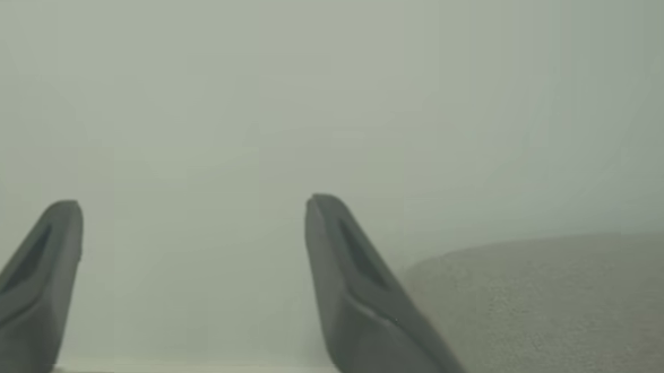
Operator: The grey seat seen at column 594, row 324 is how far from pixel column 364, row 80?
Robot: 288 mm
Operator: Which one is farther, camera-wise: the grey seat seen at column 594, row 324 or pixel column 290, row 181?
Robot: pixel column 290, row 181
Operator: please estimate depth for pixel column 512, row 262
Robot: 475 mm
